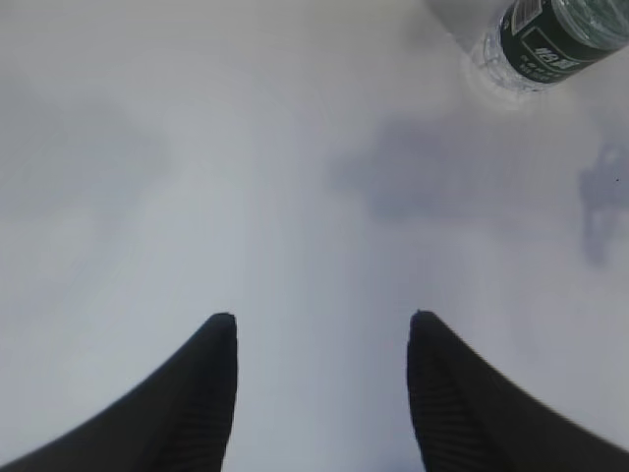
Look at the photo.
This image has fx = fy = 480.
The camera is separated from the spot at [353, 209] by 31.5 centimetres.
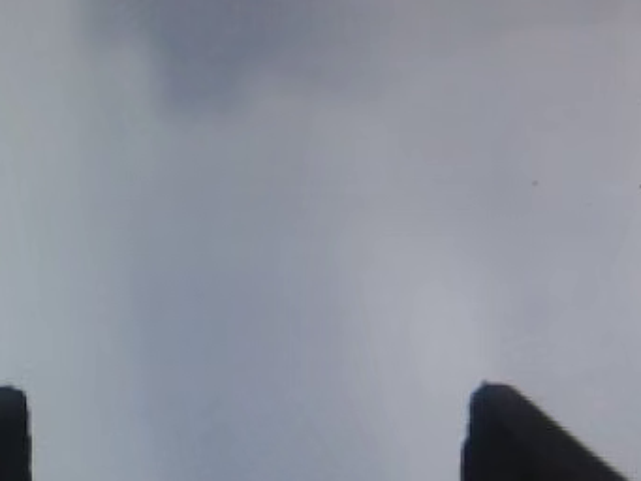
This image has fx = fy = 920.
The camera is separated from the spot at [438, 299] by 30.9 centimetres.
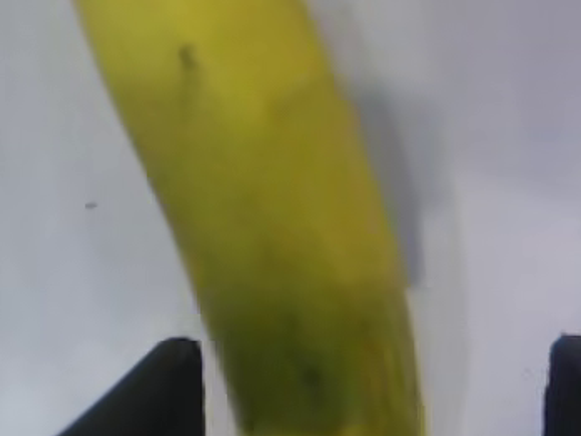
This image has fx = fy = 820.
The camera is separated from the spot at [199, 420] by 11.9 centimetres.
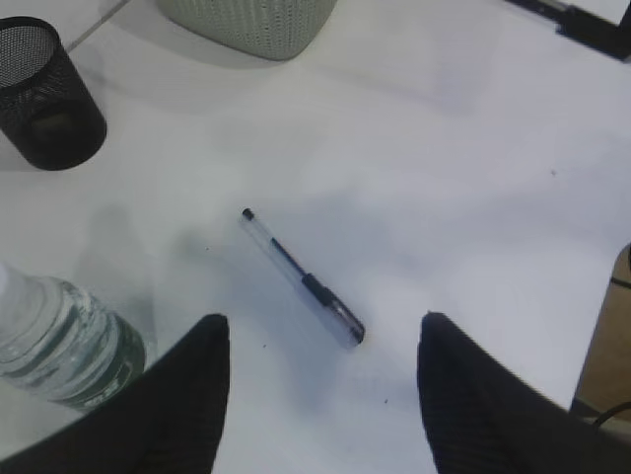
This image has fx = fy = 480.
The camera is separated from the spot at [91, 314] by 26.3 centimetres.
